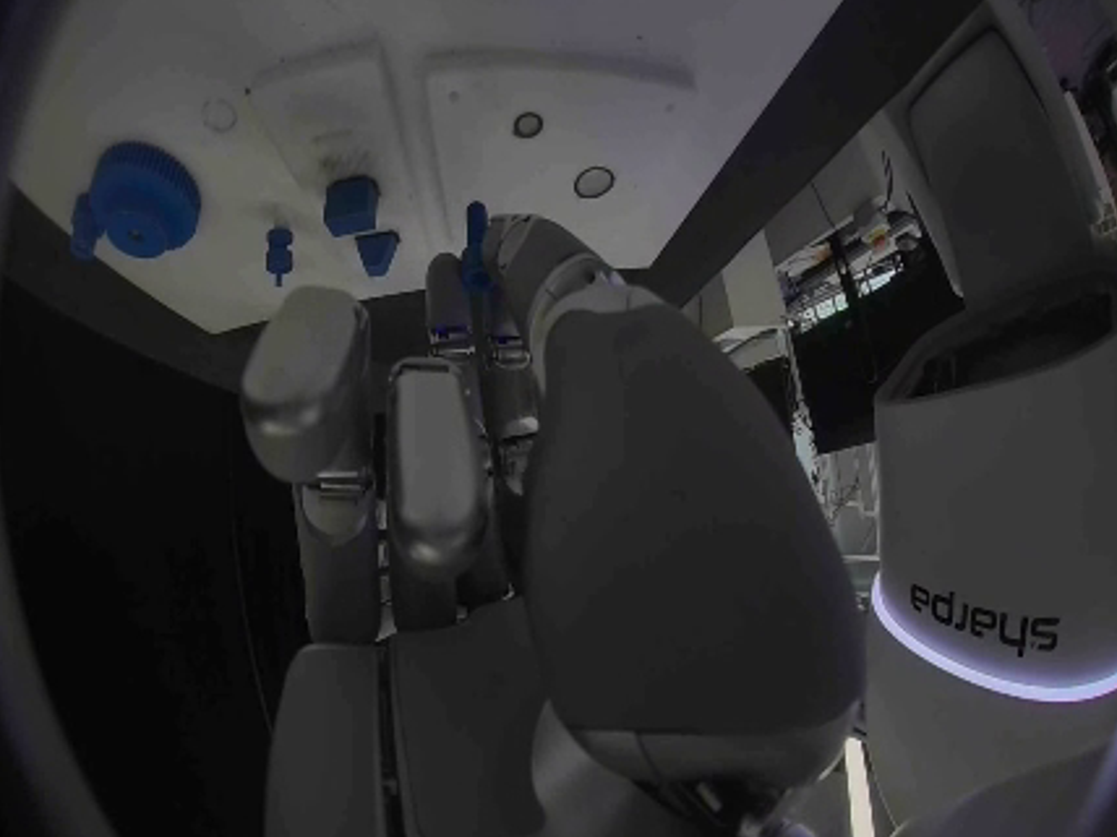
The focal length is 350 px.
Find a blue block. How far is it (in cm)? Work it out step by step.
Pixel: (353, 202)
Endpoints: (351, 178), (351, 235)
Size in the image = 235 - 178 = 57 px
Real size: about 2.1 cm
Depth = focal length * real size / size in the image = 350 * 2.1 / 57 = 12.9 cm
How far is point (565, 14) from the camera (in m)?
0.096
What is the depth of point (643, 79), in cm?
12.1
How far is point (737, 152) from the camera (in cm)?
17.6
